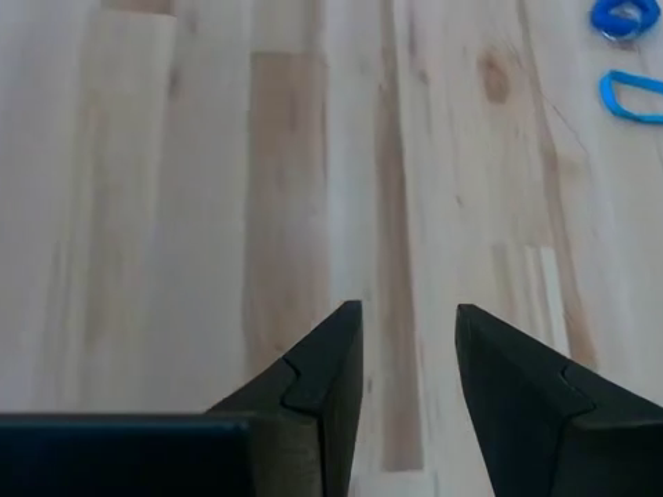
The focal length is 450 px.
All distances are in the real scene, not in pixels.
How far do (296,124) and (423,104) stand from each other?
3.09 inches

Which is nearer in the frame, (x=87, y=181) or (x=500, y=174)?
(x=87, y=181)

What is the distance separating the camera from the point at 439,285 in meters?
0.24

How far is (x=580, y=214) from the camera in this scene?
26.0 cm

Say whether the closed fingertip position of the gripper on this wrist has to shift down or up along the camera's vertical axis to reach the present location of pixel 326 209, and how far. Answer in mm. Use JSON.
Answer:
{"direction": "up", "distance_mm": 41}

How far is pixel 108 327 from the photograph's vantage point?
0.710ft

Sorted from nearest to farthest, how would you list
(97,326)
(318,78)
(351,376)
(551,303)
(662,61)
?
1. (351,376)
2. (97,326)
3. (551,303)
4. (318,78)
5. (662,61)

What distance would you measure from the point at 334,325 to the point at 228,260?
149mm

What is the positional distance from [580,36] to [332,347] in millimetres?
323

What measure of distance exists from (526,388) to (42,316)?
220mm

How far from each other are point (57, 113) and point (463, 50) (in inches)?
9.33

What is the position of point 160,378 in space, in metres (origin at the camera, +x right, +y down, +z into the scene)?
(-0.078, 0.060, 0.212)

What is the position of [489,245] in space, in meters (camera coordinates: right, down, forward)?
(0.090, -0.002, 0.248)

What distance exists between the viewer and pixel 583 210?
0.855 feet

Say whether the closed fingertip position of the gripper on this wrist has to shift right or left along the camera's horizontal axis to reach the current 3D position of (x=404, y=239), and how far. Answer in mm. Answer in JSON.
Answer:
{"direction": "right", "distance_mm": 21}

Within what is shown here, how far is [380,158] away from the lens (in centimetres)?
25.5

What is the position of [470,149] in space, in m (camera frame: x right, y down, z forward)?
(0.084, -0.059, 0.263)

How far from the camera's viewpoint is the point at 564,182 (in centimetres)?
26.4

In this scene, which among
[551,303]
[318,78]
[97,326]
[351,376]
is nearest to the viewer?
[351,376]

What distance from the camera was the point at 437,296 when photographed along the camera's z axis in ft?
0.78

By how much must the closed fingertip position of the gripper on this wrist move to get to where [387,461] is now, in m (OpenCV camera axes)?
(0.008, 0.083, 0.104)

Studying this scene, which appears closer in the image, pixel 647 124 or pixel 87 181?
pixel 87 181

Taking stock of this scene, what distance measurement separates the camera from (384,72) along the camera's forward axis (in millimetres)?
271

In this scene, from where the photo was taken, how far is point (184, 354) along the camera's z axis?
217 millimetres

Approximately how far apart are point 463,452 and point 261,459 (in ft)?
0.69

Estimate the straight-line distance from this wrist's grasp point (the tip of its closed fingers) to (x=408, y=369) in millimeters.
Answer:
126
